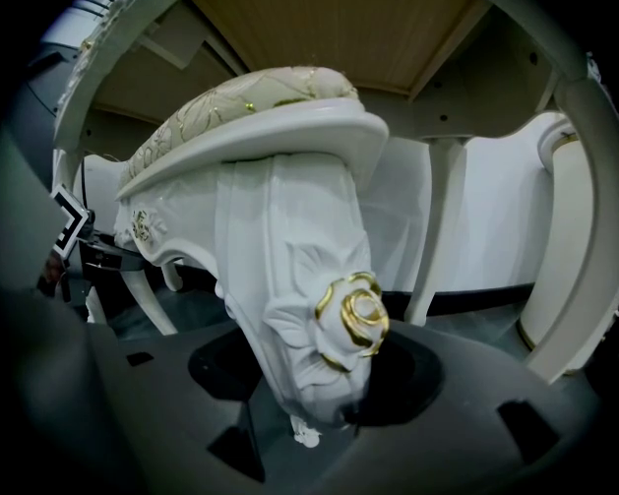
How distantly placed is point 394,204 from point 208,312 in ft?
2.204

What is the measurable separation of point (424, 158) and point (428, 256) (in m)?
0.262

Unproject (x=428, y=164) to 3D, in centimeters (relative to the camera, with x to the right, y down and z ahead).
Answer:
(32.3, -22.4, 30.6)

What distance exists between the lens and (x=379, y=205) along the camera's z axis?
0.370 m

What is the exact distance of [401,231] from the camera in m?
0.381

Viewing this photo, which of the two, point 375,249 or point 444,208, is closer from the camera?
point 444,208

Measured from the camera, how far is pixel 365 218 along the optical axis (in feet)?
1.273

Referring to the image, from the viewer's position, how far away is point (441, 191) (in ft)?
0.841

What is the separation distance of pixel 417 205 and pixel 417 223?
5.3 cm

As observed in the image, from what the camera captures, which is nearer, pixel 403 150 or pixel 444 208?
pixel 444 208

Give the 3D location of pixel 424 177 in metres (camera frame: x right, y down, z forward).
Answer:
(0.314, -0.190, 0.321)

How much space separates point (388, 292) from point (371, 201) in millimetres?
281

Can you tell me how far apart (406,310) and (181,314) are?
0.752 m

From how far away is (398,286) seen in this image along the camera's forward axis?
0.431 m

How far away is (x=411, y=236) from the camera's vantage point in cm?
37.9

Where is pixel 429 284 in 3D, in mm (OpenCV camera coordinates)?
(302, 96, 309)

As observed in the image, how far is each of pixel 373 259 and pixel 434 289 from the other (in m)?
0.188

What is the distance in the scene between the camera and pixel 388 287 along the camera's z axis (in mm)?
438

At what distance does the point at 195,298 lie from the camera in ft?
1.591

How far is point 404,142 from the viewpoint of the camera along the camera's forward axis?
0.300m
